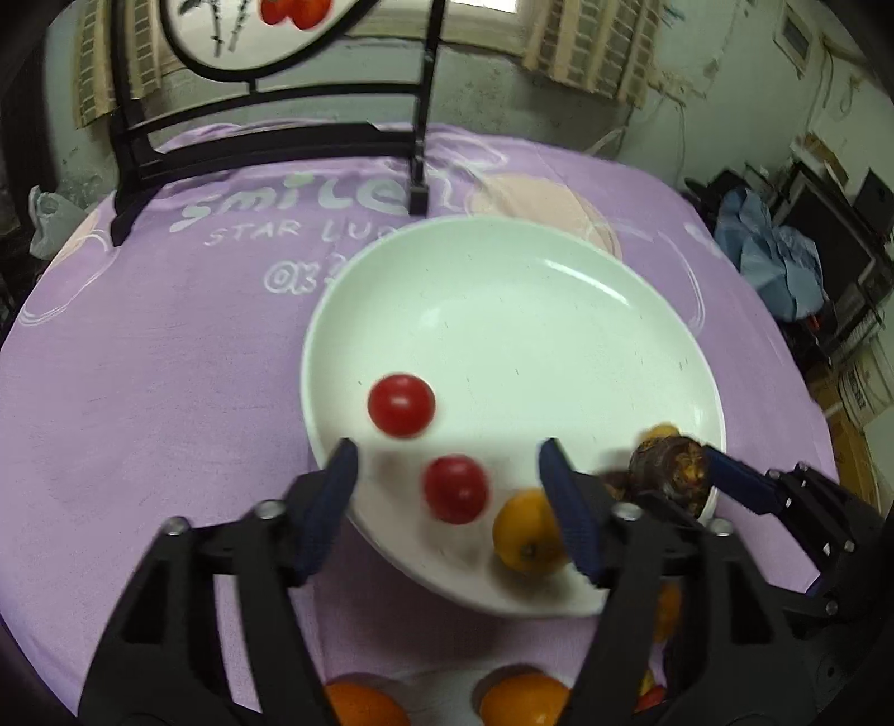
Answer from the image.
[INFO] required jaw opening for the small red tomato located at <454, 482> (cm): 3
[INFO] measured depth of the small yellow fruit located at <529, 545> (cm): 11
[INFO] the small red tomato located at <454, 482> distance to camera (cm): 13
